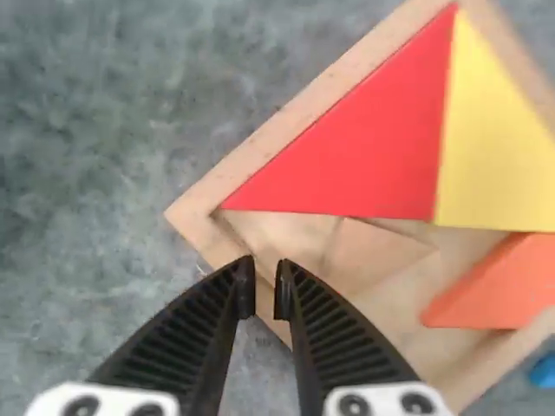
camera distance: the point at (x=364, y=131) less than the point at (x=224, y=302)?
A: Yes B: No
=> B
Estimate the distance between the camera and the point at (x=371, y=100).
A: 55.8cm B: 118.9cm C: 12.3cm D: 26.2cm
=> C
Estimate the distance that separates the point at (x=300, y=212) and the point at (x=22, y=104).
A: 17.6cm B: 9.2cm
=> B
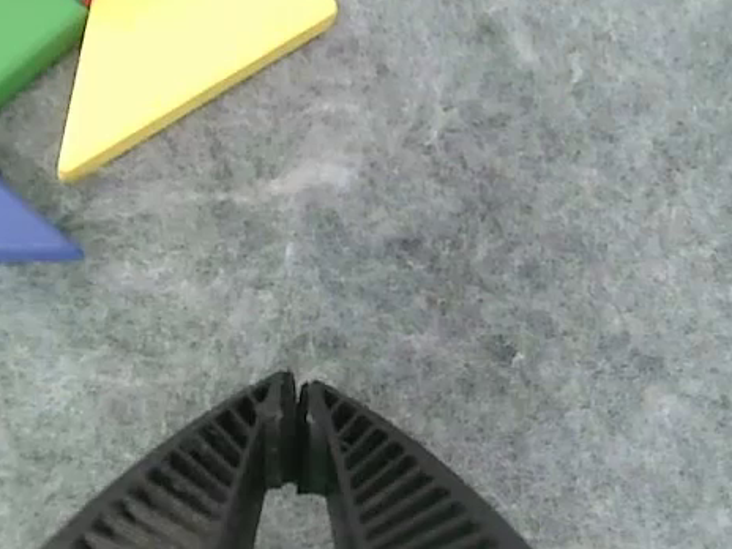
camera distance: the point at (x=7, y=60) less than the point at (x=521, y=158)?
A: No B: Yes
=> B
Estimate the distance between the camera and the point at (x=713, y=216).
A: 103.6cm B: 58.2cm C: 32.7cm D: 18.3cm
=> D
Estimate the distance that separates the point at (x=713, y=216) and the point at (x=278, y=197).
A: 5.6cm B: 11.0cm
=> B
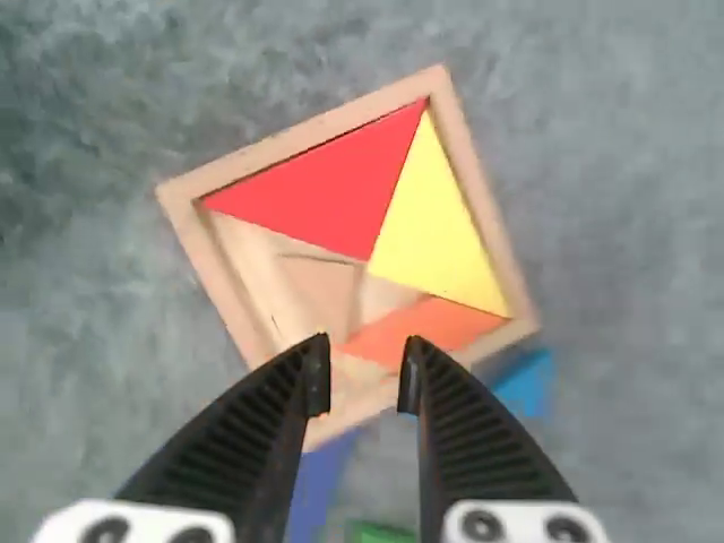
Estimate the distance between the camera and the point at (x=420, y=93).
A: 19.4cm B: 35.1cm
=> A
Estimate the distance that separates the point at (x=161, y=428) and the point at (x=442, y=45).
A: 77.9cm B: 38.2cm C: 18.7cm D: 9.1cm
=> C
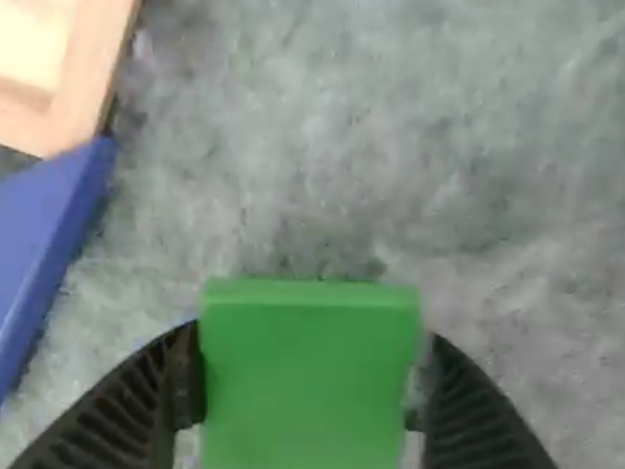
Estimate the distance between the camera and the point at (x=274, y=331).
A: 6.4cm B: 12.3cm C: 45.4cm D: 23.6cm
=> B
Estimate the distance that separates the point at (x=470, y=112) and the point at (x=165, y=221).
A: 15.4cm B: 21.8cm C: 7.6cm D: 10.8cm
=> C
